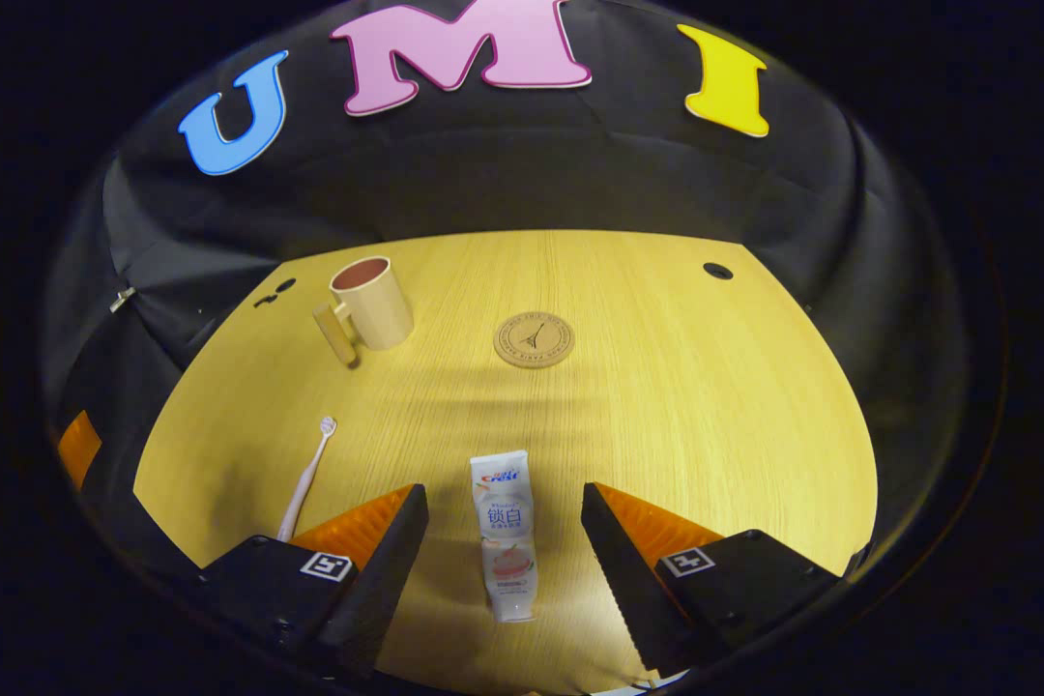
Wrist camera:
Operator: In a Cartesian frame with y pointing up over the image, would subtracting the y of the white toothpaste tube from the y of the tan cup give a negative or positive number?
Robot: positive
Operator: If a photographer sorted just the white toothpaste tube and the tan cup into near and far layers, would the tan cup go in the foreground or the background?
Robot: the background
